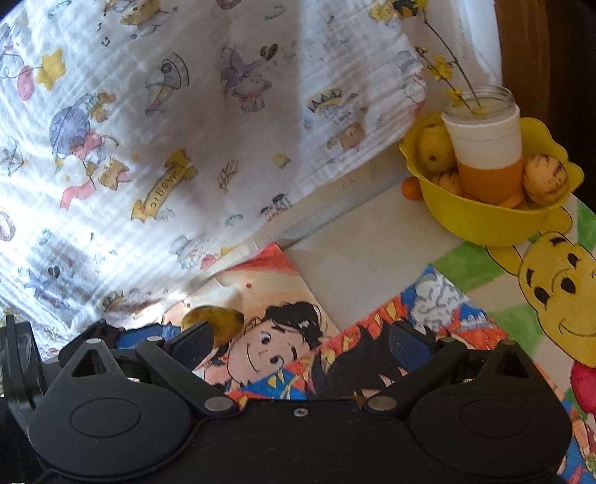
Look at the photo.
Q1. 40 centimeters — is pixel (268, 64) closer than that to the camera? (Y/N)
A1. Y.

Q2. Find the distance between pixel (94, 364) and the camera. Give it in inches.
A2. I'd say 2.7 inches.

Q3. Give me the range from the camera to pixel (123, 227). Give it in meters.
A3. Roughly 0.208 meters.

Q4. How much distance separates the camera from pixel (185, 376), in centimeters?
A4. That's 6.5 centimeters.

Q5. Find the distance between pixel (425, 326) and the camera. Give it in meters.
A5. Estimated at 0.254 meters.

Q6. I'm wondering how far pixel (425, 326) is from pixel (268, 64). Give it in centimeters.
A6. About 29.5 centimeters, straight-line.

